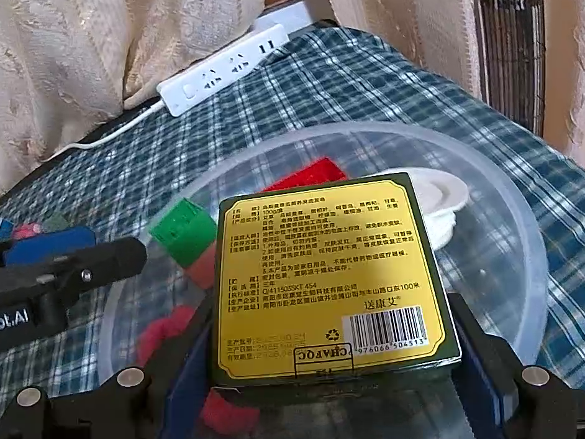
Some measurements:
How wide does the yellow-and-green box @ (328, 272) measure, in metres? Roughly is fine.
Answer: 0.06 m
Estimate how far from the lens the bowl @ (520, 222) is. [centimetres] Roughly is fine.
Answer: 15 cm
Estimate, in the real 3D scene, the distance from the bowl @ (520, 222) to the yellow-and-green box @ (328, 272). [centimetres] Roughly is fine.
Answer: 10 cm
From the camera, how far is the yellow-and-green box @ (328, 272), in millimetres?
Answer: 105 mm
